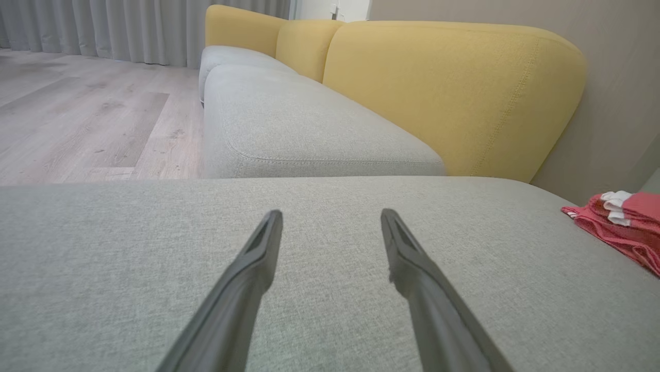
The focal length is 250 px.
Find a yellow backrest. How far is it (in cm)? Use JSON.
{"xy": [475, 84], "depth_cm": 62.8}
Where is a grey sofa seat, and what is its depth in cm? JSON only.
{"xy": [120, 249], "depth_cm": 16.1}
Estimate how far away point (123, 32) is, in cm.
242.0
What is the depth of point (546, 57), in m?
0.538
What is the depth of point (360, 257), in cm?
19.6
